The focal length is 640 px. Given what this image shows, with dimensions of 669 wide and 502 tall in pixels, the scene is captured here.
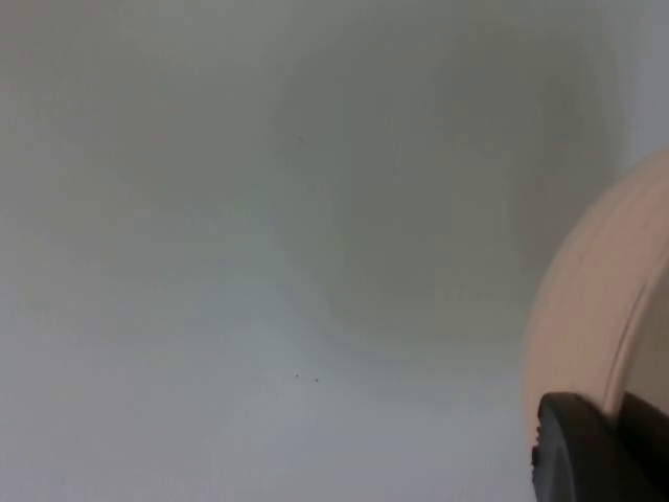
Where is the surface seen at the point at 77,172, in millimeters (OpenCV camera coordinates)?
(-87, -30, 215)

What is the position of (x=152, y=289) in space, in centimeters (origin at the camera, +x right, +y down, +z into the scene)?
(-6.6, 0.9, 22.6)

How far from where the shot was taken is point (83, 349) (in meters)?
0.22

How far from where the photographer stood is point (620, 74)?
26.6 centimetres

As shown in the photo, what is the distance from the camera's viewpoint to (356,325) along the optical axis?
0.815 feet

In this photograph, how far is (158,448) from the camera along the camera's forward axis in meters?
0.23

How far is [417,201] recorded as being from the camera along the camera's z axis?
9.78 inches

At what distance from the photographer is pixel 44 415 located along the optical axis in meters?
0.22

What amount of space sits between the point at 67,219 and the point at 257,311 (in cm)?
7.2

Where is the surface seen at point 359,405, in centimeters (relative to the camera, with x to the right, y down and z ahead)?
(0.8, 5.6, 25.2)

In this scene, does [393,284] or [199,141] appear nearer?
[199,141]

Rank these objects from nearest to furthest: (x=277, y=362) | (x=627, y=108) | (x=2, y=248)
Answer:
1. (x=2, y=248)
2. (x=277, y=362)
3. (x=627, y=108)

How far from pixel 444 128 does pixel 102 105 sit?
0.406ft

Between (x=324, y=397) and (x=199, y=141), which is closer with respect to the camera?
(x=199, y=141)

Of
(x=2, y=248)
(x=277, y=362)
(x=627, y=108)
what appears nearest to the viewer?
(x=2, y=248)

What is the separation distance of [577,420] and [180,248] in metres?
0.16

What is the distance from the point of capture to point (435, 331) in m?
0.26

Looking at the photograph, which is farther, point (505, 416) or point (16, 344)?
point (505, 416)

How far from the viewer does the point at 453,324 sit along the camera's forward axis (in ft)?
0.85

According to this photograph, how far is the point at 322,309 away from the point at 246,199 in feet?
0.17

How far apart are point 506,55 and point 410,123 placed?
0.05 metres

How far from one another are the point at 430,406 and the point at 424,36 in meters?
0.14

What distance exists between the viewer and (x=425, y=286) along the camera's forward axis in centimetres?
25.4
